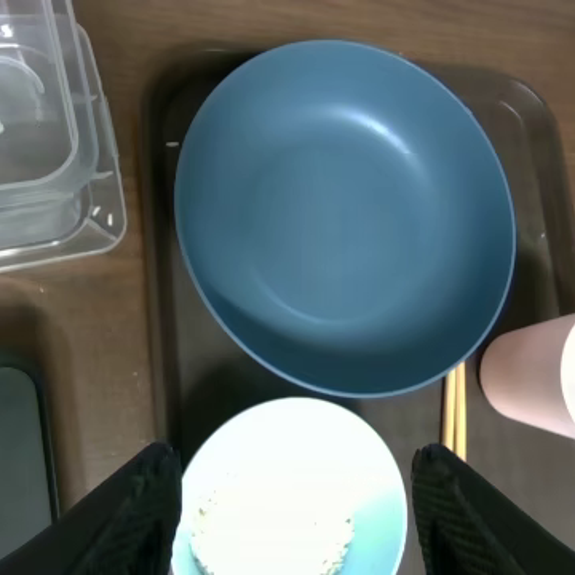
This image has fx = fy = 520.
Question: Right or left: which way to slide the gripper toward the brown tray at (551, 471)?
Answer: Compared with the jaws, the brown tray at (551, 471) is off to the right.

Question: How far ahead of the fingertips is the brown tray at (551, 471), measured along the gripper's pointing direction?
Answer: Along the tool axis, the brown tray at (551, 471) sits beyond the tool tip by 0.192 meters.

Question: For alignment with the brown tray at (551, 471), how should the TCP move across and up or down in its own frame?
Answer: The alignment correction needed for the brown tray at (551, 471) in the gripper frame is 0.176 meters right and 0.197 meters down.

